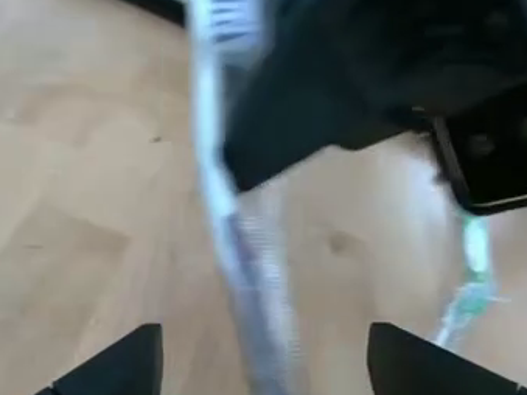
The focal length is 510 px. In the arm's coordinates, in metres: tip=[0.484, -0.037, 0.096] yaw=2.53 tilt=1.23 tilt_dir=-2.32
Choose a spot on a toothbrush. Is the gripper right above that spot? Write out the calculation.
Toothbrush: pixel (237, 232)
Where the gripper would land: (262, 341)
Error right in the image ≈ -0.011 m
Error up in the image ≈ 0.016 m
Image right, in the arm's axes = (cos(yaw), sin(yaw)) = (cos(2.53), sin(2.53)) = (-0.819, 0.574)
Image up, in the arm's axes = (-sin(yaw), cos(yaw)) = (-0.574, -0.819)
Move = error right * image right + error up * image up = -0.011 * (-0.819, 0.574) + 0.016 * (-0.574, -0.819) = (0.000, -0.019) m
Target = tip + move = (0.484, -0.037) + (0.000, -0.019) = (0.484, -0.056) m
Length of the move = sqrt(0.000^2 + (-0.019)^2) = 0.019 m
Lined up (within 0.02 m)? 0.019 < 0.02, so yes
